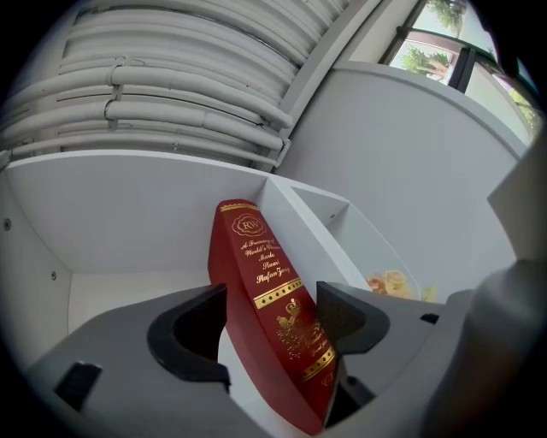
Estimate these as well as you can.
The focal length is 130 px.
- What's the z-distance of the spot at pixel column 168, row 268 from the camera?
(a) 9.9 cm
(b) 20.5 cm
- b
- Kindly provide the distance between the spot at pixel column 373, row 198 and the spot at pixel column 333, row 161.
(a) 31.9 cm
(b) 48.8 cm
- a
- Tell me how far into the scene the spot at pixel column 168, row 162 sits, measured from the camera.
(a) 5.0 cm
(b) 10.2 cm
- b
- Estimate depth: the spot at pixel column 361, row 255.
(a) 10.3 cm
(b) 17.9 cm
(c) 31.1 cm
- c
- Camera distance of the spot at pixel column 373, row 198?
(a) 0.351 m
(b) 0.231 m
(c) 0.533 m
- c
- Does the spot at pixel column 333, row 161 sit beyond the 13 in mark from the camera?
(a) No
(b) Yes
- b
